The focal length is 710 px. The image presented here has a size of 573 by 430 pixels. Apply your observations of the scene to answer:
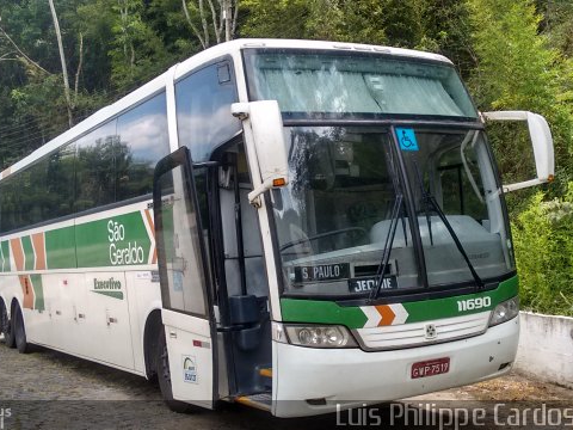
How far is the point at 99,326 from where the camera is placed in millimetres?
9197

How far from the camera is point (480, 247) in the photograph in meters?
5.85

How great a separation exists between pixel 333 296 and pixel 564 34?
1521 cm

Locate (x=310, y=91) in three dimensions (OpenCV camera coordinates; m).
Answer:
(0.20, -1.00, 5.77)

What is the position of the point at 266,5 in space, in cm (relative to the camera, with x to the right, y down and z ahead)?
(-51, -545, 1851)

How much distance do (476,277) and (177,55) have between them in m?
22.2

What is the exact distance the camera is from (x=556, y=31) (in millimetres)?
18059

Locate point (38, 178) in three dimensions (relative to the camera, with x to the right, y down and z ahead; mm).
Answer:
(-4022, -591, 11675)

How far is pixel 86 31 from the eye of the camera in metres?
29.7

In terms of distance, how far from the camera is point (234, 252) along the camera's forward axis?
6.03 metres

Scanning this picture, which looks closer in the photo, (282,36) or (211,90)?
(211,90)

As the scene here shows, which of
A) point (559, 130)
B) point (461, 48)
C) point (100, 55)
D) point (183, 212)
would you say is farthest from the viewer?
point (100, 55)

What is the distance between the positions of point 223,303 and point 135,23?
858 inches

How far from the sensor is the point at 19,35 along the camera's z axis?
103 feet

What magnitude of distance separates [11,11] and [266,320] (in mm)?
29269

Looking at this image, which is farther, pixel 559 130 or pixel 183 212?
pixel 559 130

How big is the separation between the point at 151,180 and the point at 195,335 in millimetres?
2067

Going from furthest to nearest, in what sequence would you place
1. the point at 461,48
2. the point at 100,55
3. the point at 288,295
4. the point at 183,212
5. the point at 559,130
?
the point at 100,55 → the point at 461,48 → the point at 559,130 → the point at 183,212 → the point at 288,295

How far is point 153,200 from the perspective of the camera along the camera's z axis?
702cm

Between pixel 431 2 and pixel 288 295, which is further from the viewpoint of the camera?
pixel 431 2

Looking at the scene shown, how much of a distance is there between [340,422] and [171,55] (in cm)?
2169

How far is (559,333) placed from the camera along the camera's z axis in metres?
7.75

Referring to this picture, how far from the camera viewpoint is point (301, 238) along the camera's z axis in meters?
5.30
